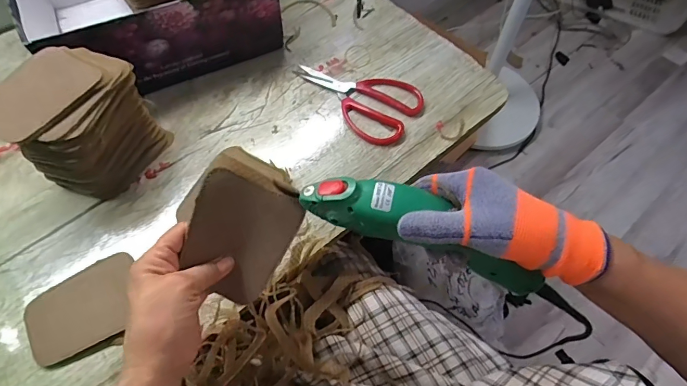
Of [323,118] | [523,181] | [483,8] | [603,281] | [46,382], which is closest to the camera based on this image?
[603,281]

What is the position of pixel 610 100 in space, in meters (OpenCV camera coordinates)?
(0.860, -0.298, 1.345)

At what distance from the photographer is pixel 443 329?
1.591 feet

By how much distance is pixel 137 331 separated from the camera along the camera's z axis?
0.296m

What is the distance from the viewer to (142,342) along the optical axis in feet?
0.958

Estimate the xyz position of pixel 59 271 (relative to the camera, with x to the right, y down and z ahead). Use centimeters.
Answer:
(-31.1, 8.6, 45.7)

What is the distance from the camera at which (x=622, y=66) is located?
142.2 cm

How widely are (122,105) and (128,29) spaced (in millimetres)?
101

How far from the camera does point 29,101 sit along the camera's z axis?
0.430 meters

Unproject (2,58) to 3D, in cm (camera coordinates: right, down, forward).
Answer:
(-52.3, -20.7, 64.1)

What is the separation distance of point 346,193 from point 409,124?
0.916ft

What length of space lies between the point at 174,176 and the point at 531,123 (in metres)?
1.108

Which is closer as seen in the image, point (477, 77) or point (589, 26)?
point (477, 77)

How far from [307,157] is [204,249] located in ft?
0.717

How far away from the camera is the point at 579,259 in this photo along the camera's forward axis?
29.7cm

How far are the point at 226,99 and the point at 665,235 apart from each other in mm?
1136

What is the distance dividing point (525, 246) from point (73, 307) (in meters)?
0.441

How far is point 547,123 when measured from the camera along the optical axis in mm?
1289

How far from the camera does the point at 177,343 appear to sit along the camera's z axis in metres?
0.305

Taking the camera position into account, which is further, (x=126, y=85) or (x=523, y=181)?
(x=523, y=181)

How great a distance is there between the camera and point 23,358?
41.5 cm

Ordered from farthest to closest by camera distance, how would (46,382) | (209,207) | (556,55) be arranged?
(556,55) → (46,382) → (209,207)

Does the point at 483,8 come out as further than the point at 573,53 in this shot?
Yes
